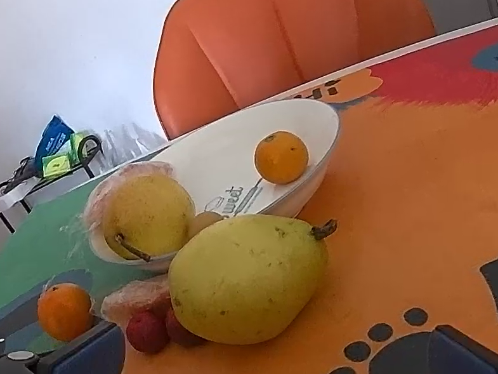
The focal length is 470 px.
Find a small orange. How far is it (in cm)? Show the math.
Pixel: (279, 157)
Endpoints: (254, 157), (308, 157)
Apparent size = 308 - 254 = 54 px
Actual size: about 3.9 cm
Depth = focal length * actual size / apparent size = 470 * 3.9 / 54 = 33.9 cm
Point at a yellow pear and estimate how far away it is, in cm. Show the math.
Pixel: (244, 277)
Endpoints: (169, 272), (318, 286)
Apparent size = sqrt((318 - 169)^2 + (286 - 272)^2) = 150 px
Actual size: about 6.9 cm
Depth = focal length * actual size / apparent size = 470 * 6.9 / 150 = 21.6 cm
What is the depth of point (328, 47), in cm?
74.8
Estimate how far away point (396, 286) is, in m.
0.225
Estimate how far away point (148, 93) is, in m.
1.977
